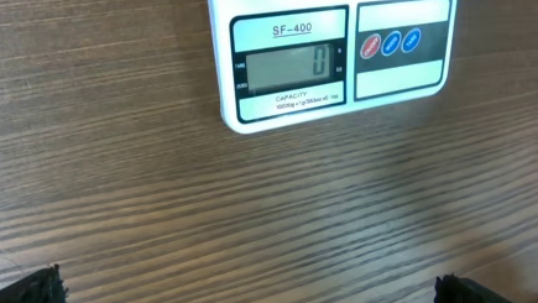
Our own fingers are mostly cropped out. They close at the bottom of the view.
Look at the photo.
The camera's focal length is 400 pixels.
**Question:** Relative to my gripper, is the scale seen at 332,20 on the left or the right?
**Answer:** It's right for the scale seen at 332,20.

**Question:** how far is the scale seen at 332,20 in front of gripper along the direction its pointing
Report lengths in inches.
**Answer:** Roughly 6 in ahead of the tips.

